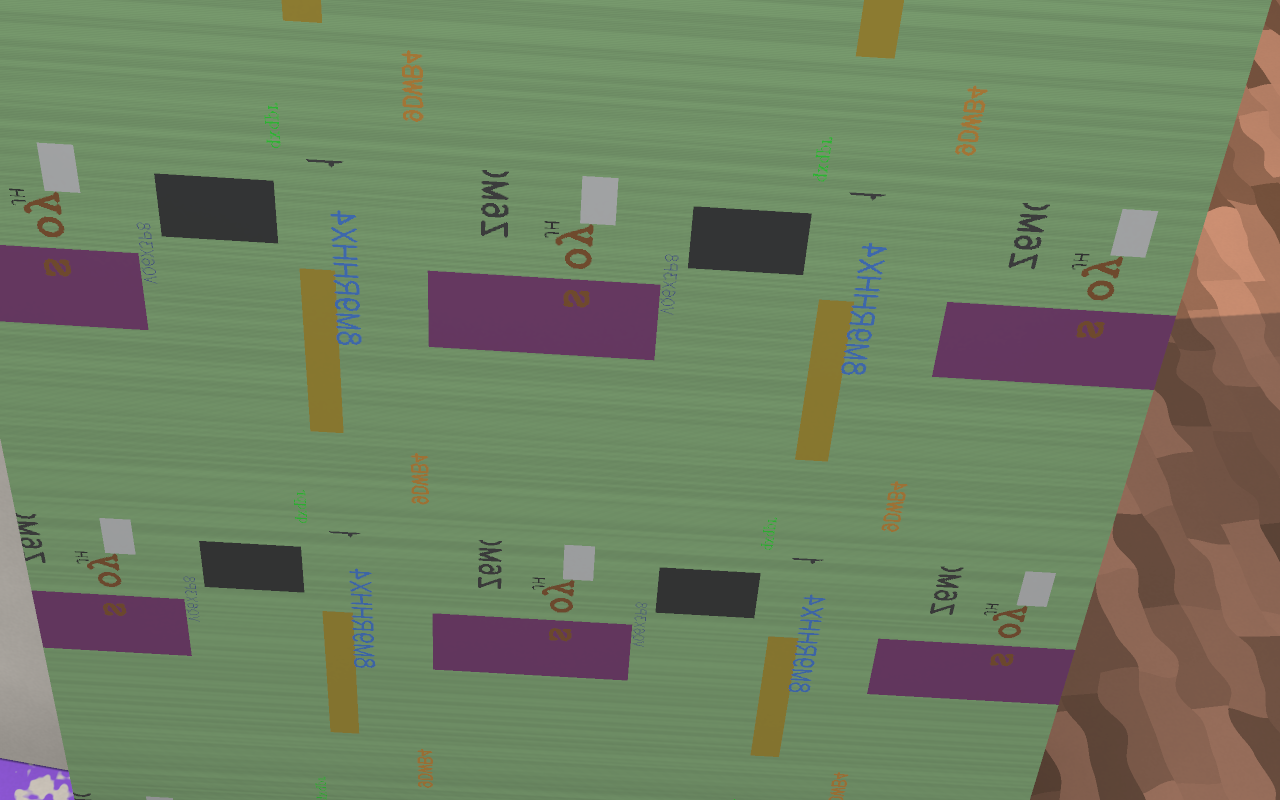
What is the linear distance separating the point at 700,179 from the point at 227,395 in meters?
0.095

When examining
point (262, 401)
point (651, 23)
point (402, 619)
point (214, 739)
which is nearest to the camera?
point (651, 23)

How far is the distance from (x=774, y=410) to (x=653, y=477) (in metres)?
0.027

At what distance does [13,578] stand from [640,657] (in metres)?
0.131

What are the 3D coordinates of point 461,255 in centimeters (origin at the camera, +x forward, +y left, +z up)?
(35.3, 2.9, 2.4)

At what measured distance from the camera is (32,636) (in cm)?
45.6

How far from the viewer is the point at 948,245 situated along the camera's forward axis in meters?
0.349

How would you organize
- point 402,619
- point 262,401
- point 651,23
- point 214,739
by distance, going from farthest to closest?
point 214,739 > point 402,619 > point 262,401 > point 651,23

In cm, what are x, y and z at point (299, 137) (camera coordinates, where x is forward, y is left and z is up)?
(33.8, 5.3, 4.1)

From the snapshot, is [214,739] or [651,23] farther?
[214,739]

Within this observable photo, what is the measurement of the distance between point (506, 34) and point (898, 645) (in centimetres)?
15.5

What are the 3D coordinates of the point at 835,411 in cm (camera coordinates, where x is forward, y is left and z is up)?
(37.5, -3.4, -0.2)

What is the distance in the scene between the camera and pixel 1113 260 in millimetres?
351

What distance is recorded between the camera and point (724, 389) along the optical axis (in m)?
0.372

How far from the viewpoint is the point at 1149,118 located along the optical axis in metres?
0.331

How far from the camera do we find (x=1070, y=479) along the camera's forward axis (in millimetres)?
385

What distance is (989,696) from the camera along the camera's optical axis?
0.428m

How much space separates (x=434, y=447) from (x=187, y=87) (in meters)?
0.084

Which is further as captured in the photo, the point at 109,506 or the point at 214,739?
the point at 214,739

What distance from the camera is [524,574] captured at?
16.00 inches

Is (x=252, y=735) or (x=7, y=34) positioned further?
(x=252, y=735)

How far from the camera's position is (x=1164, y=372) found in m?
0.609
